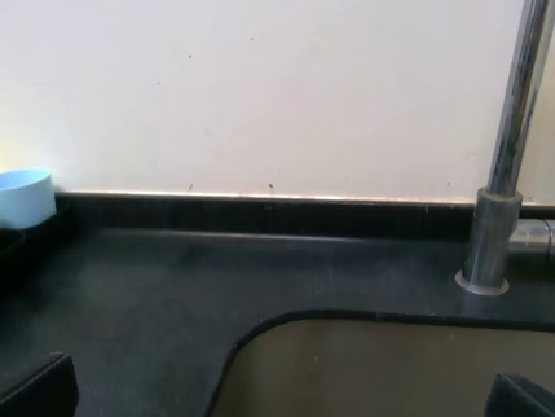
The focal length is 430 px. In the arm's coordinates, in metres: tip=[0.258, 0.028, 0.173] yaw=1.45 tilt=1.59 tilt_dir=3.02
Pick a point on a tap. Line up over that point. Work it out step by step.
Tap: at (511, 154)
Spot straight below the gripper: below the image
Error right in the image ≈ 0.196 m
Error up in the image ≈ 0.296 m
Image right, in the arm's axes = (cos(yaw), sin(yaw)) = (cos(1.45), sin(1.45)) = (0.121, 0.993)
Image up, in the arm's axes = (-sin(yaw), cos(yaw)) = (-0.993, 0.121)
Move = error right × image right + error up × image up = 0.196 × (0.121, 0.993) + 0.296 × (-0.993, 0.121) = (-0.270, 0.230) m
New position = tip + move = (0.258, 0.028) + (-0.270, 0.230) = (-0.012, 0.258) m
Length of the move = √((-0.270)² + 0.230²) = 0.355 m
Lined up to begin with (within 0.02 m)? 0.355 ≥ 0.02, so no
